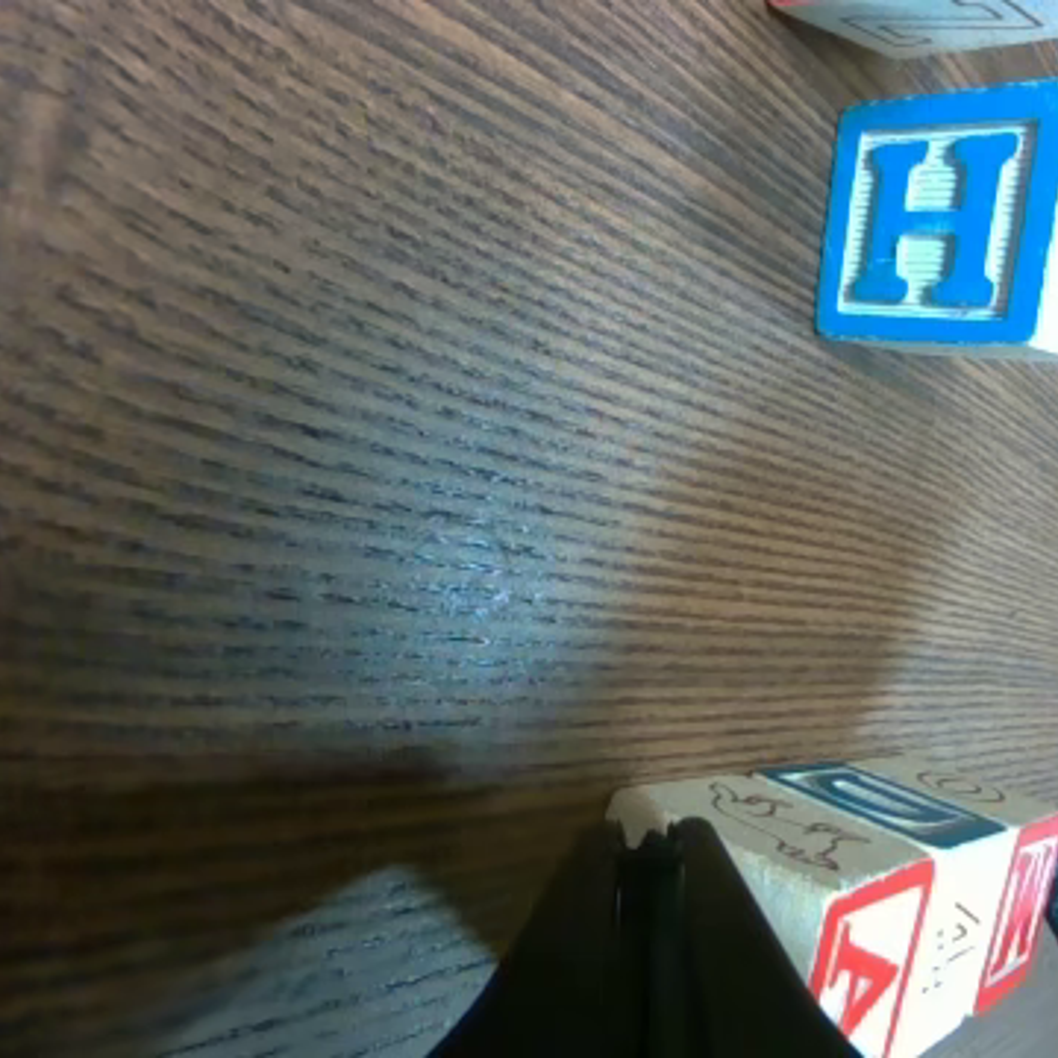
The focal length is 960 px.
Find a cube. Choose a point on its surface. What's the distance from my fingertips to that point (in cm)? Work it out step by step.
Where the fingertips would meet: at (640, 870), depth: about 9.5 cm
Cube: at (985, 177), depth: about 11.1 cm
Forward = object depth - fingertip depth = 11.1 - 9.5 = 1.6 cm
Right of the fingertips: about 4.0 cm
Down from the fingertips: about -7.5 cm
Total distance = sqrt(forward^2 + right^2 + down^2) = sqrt(1.6^2 + 4.0^2 + (-7.5)^2) = 8.6 cm
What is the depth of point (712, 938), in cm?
6.8
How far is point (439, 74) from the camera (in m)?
0.078
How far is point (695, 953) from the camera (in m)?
0.066
